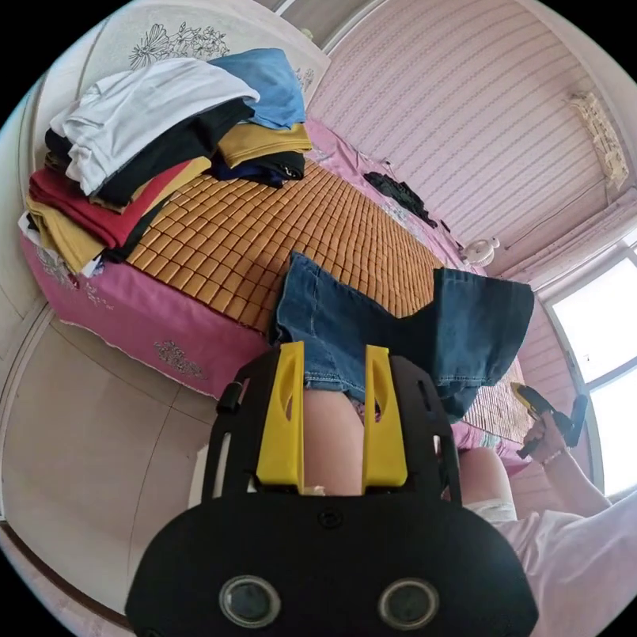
greater camera distance (the surface at [389, 187], the surface at [429, 226]) ... the surface at [429, 226]
the surface at [244, 454] distance to camera ... 2.5 inches
straight-line distance the surface at [389, 187] to the surface at [429, 226] ... 16.6 inches
depth excess of the surface at [377, 261] over the surface at [184, 185] ... 9.2 inches
the surface at [232, 355] z-depth ... 13.1 inches
Euclidean distance the surface at [184, 185] to the surface at [262, 244] ... 9.7 inches
depth to the surface at [262, 244] ... 16.8 inches
